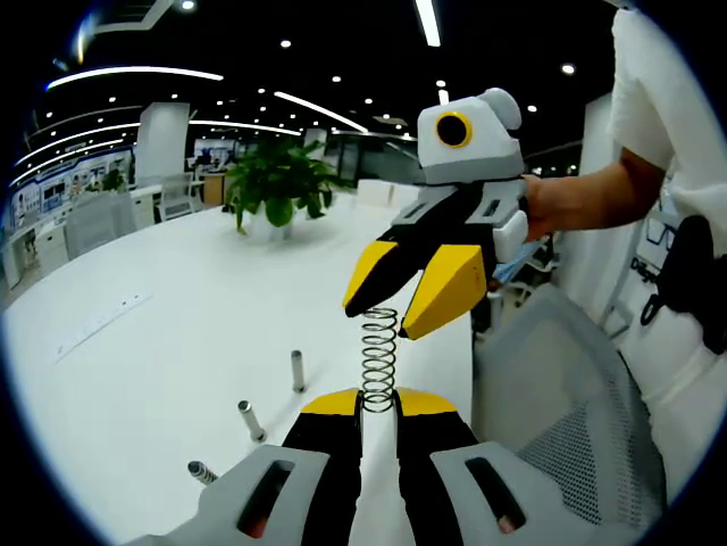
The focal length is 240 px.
Query: how far away is the point at (323, 353) from the camera in this shot
(in cm)
Result: Roughly 31.8 cm
Query: Judging by depth only, is the point at (571, 337) nearer to the viewer than the point at (245, 184)? (yes/no)
Result: Yes
Query: If you measured from the camera, how much farther would the point at (432, 375) be than the point at (560, 396) (cm)?
Result: Roughly 12.4 cm
